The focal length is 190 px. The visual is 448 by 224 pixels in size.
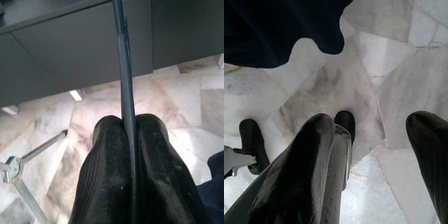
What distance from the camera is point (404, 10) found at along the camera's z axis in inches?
22.94

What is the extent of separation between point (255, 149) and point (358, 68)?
0.435 metres

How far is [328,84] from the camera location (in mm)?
629

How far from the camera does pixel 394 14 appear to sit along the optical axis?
58.7cm

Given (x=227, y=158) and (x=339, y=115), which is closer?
(x=227, y=158)

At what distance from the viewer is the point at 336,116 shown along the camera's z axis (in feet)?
2.038

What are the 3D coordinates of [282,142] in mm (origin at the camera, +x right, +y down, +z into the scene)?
(-187, 107, 673)

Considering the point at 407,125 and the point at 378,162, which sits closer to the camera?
the point at 407,125

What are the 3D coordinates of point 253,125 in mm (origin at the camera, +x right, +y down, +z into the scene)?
(-281, 47, 653)

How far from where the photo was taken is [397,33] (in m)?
0.592

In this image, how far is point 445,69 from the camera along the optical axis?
588mm

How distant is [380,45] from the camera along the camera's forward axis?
0.601m

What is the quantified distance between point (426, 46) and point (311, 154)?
644mm

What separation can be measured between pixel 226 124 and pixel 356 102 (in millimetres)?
471

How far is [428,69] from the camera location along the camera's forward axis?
59.3cm

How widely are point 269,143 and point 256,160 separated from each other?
0.240 feet

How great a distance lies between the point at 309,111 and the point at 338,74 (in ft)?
0.520

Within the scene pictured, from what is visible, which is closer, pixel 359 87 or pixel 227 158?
pixel 227 158

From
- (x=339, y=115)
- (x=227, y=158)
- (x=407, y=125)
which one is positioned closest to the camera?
(x=407, y=125)

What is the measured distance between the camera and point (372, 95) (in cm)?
61.8

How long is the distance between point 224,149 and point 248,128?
151 mm

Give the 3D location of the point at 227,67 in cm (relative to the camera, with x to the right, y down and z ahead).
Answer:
(-37.3, -15.2, 66.1)

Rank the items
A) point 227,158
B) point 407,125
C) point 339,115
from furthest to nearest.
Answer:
point 339,115
point 227,158
point 407,125
